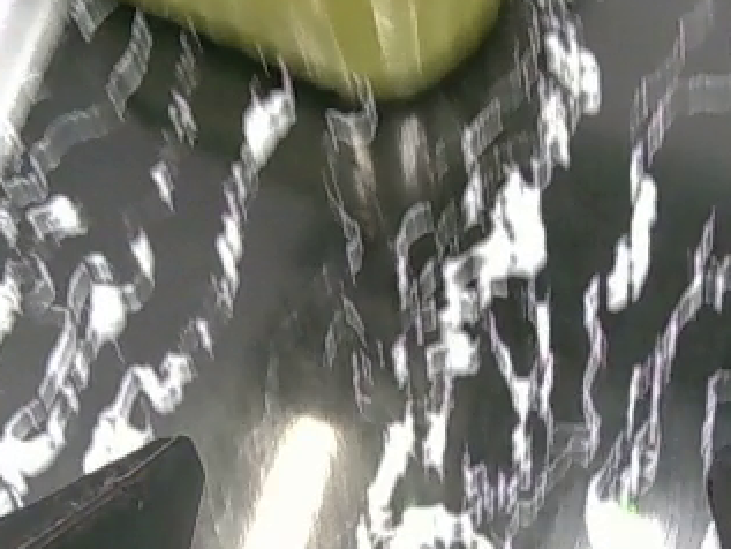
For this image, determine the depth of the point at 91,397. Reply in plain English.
The point at 91,397 lies at roughly 40.8cm from the camera.
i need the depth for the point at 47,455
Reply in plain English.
The z-distance from the camera to the point at 47,455 is 40.5cm.
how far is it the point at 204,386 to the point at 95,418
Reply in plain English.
The vector from the point at 204,386 to the point at 95,418 has a length of 5.0cm.
